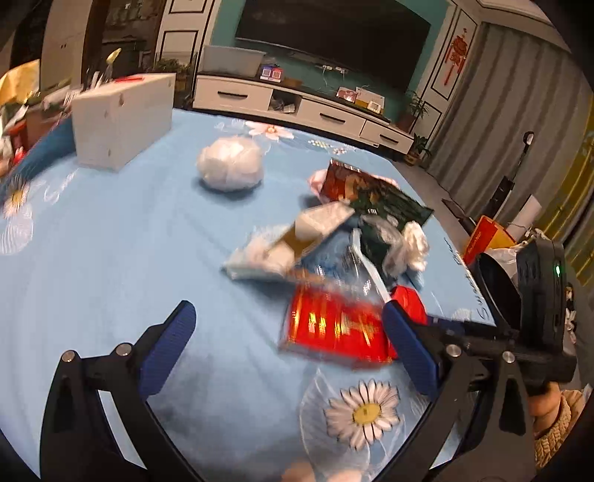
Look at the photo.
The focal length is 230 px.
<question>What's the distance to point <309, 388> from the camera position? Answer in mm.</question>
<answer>Approximately 144 millimetres.</answer>
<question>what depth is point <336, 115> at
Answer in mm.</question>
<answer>Approximately 1706 millimetres.</answer>
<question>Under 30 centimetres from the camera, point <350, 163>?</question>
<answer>No.</answer>
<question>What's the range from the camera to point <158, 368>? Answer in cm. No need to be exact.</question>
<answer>Approximately 7 centimetres.</answer>
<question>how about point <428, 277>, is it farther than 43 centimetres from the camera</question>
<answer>No.</answer>
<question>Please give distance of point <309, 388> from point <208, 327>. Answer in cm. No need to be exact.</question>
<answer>Approximately 9 centimetres.</answer>
